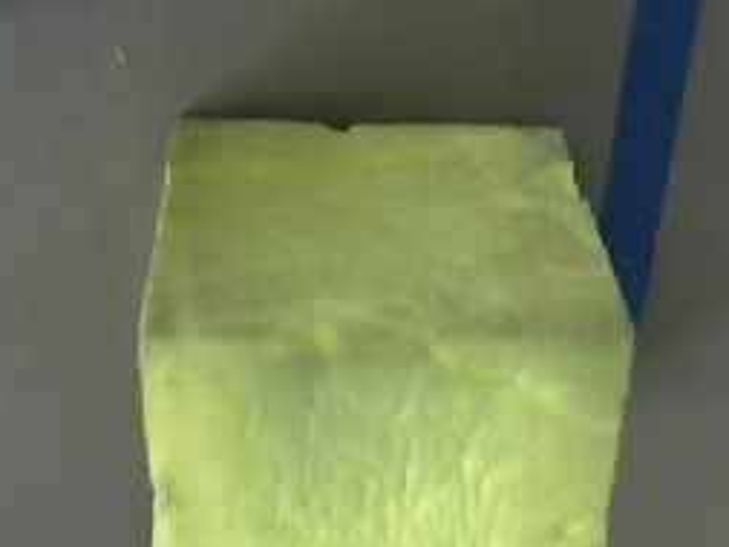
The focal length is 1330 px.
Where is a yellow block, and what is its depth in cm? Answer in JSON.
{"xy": [384, 358], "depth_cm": 16.4}
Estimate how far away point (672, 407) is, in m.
0.243
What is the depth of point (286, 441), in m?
0.169
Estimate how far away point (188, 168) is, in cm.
20.2
